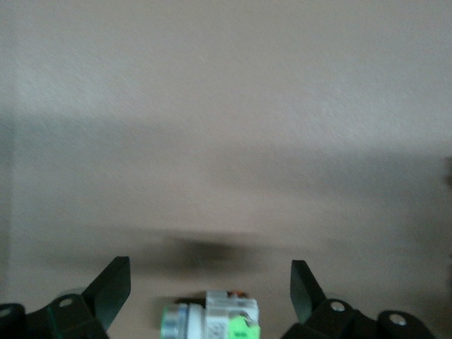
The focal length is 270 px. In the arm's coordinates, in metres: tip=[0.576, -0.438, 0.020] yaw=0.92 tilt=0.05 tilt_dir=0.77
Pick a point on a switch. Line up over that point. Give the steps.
Switch: pixel (212, 321)
Where the gripper would land: (211, 258)
Error right in the image: about 0.001 m
Error up in the image: about -0.031 m
Image right, in the arm's axes = (cos(yaw), sin(yaw)) = (cos(0.92), sin(0.92)) = (0.606, 0.796)
Image up, in the arm's axes = (-sin(yaw), cos(yaw)) = (-0.796, 0.606)
Move = error right * image right + error up * image up = 0.001 * (0.606, 0.796) + (-0.031) * (-0.796, 0.606) = (0.025, -0.018) m
New position = tip + move = (0.576, -0.438) + (0.025, -0.018) = (0.601, -0.456) m
Distance to move = sqrt(0.025^2 + (-0.018)^2) = 0.031 m
Lined up before the move (within 0.02 m)? 0.031 >= 0.02, so no
